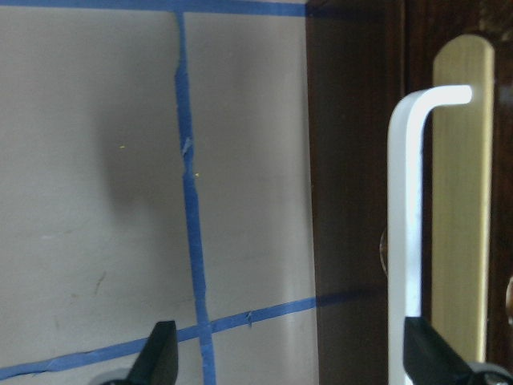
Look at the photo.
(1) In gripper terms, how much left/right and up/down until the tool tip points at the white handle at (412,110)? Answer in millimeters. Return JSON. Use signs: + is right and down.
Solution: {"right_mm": 54, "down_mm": -93}
